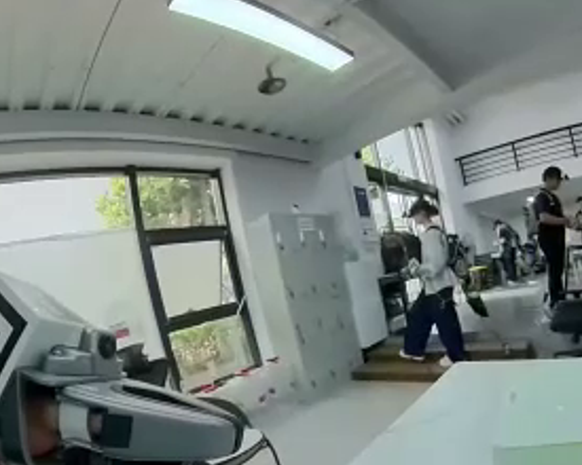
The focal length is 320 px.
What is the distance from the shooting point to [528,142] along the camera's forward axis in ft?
17.460

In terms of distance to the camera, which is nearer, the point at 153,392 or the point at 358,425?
the point at 153,392

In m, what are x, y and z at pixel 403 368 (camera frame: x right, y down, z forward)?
(1.089, 1.323, 2.827)

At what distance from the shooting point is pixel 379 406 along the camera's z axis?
2296 mm

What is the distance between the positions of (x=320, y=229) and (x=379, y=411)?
6.549 feet

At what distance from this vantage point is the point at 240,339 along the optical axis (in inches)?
134.19

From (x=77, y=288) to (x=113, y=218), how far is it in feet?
2.294

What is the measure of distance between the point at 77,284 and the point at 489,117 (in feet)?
22.391

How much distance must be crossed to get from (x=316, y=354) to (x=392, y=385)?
82.4 cm

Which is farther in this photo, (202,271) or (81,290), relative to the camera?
(202,271)

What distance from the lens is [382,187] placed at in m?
5.349

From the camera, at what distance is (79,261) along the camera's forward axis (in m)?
2.704

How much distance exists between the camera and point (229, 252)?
3.590m

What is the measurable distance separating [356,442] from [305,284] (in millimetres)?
1654

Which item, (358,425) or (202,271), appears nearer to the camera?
(358,425)

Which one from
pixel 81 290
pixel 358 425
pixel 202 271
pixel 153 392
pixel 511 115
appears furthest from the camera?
pixel 511 115

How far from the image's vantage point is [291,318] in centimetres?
293.4

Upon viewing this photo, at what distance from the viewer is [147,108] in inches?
114.02

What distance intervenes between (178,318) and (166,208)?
1.086m

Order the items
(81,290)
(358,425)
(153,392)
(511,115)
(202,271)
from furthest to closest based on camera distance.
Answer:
(511,115)
(202,271)
(81,290)
(358,425)
(153,392)

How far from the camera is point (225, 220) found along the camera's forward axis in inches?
144.36

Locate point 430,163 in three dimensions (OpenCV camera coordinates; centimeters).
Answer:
(247.7, -136.7, 570.5)

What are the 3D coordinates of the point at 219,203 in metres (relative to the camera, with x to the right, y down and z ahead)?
(-0.782, -0.320, 3.697)
